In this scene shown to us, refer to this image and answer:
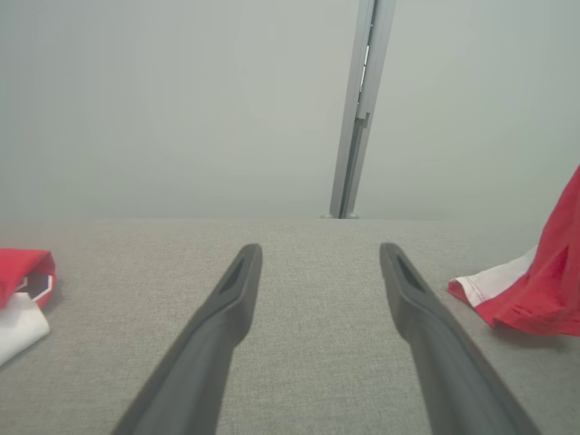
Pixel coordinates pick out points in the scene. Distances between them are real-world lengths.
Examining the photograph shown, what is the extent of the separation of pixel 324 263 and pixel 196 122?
445mm

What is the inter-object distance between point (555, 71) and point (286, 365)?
0.918 metres

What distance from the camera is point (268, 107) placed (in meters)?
0.630

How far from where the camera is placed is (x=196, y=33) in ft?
1.841

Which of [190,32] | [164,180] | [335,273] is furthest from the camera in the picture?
[164,180]

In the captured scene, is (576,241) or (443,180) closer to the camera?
(576,241)

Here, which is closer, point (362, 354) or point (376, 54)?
point (362, 354)

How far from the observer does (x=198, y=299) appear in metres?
0.268

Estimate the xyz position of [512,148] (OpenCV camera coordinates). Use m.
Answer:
(0.600, -0.188, 0.723)

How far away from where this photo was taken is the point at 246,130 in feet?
2.112

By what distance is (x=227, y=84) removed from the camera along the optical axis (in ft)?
1.982

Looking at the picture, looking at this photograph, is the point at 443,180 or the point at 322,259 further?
the point at 443,180

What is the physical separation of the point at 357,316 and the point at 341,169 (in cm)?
49.8

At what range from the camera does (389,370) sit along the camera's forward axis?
0.213 m

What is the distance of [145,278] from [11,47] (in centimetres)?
54.4

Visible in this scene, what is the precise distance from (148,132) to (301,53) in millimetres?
341

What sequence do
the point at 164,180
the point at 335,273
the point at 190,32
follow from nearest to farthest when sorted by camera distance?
the point at 335,273, the point at 190,32, the point at 164,180

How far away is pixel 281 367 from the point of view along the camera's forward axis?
21.2 centimetres

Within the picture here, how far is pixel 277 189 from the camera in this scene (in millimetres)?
708

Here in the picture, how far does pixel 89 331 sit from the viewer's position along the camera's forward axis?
233mm

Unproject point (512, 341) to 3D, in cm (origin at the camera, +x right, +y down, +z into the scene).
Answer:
(20.8, 11.7, 24.3)

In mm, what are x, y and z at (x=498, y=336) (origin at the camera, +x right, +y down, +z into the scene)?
(196, 112, 247)

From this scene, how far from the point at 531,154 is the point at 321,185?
0.601 metres
